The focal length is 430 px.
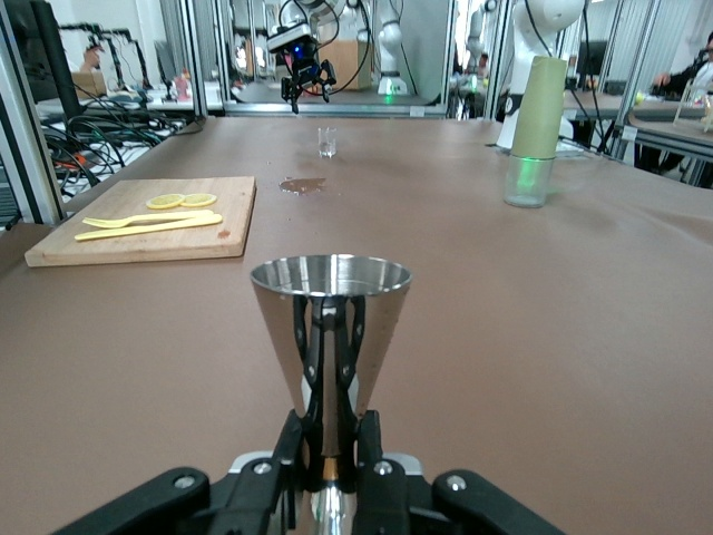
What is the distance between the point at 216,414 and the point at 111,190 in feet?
1.893

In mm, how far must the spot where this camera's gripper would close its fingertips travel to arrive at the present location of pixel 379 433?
28

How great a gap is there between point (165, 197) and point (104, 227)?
0.425 ft

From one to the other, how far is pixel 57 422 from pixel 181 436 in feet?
0.285

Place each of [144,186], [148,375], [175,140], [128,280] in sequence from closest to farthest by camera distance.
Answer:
[148,375] → [128,280] → [144,186] → [175,140]

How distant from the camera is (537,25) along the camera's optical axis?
1055mm

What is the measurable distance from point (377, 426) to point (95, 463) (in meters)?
0.209

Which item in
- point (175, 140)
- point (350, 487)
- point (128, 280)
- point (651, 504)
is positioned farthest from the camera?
point (175, 140)

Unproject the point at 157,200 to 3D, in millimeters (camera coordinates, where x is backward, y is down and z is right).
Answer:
(-657, -110, -310)

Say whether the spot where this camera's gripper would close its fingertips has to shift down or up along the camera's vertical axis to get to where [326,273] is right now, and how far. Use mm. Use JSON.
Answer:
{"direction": "up", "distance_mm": 62}

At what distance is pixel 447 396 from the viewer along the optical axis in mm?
320

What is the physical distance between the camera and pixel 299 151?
1135 mm

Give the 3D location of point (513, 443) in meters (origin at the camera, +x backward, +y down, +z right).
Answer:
(-0.282, 0.112, 0.100)

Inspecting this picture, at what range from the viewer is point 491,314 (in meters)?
0.424

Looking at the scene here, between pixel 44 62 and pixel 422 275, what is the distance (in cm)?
122.1

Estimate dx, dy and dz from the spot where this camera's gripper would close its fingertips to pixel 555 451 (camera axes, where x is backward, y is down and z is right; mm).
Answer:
(-111, 54, 136)

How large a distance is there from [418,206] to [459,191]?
0.138 m

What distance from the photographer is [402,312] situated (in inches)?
16.69

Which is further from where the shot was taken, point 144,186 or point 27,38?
point 27,38

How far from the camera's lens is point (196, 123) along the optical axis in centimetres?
153.2

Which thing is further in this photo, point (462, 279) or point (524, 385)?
point (462, 279)

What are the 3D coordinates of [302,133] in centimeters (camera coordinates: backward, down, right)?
(-140.5, -45.3, -18.9)

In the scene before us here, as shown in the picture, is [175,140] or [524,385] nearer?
[524,385]

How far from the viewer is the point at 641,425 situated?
0.978 feet

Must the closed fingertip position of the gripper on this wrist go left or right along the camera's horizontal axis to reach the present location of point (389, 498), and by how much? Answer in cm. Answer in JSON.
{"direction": "right", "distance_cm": 1.7}

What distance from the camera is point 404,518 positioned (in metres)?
0.091

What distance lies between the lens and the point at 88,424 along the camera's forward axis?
0.940ft
